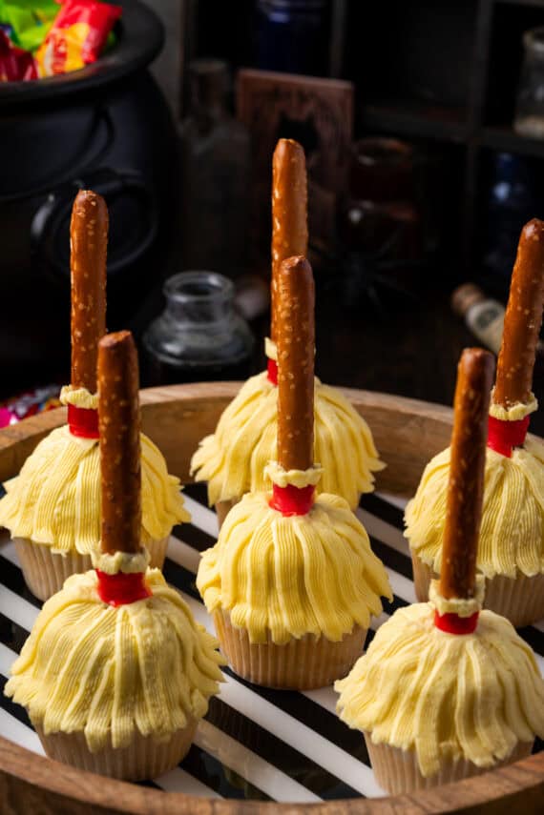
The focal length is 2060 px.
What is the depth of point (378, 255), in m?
1.44
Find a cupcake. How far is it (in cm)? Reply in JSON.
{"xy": [115, 625], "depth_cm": 73.1}
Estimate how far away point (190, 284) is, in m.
1.23
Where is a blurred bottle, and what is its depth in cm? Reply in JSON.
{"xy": [213, 175], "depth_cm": 145.6}
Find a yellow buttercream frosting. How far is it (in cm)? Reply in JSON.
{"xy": [292, 571], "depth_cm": 77.5}
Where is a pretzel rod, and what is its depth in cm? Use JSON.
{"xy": [467, 474], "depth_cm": 68.4}
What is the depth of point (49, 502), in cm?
82.2
